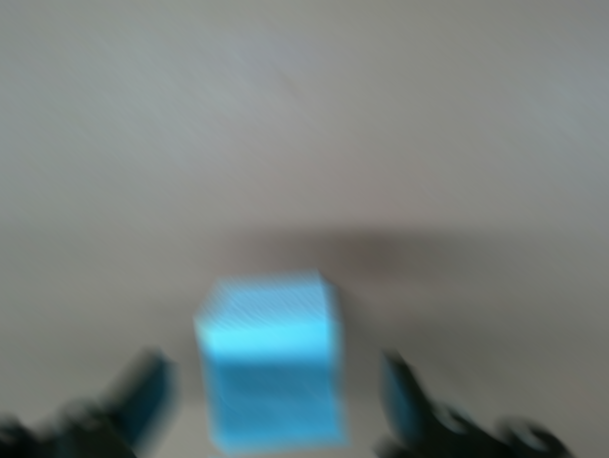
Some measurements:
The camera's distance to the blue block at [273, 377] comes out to 16 cm.
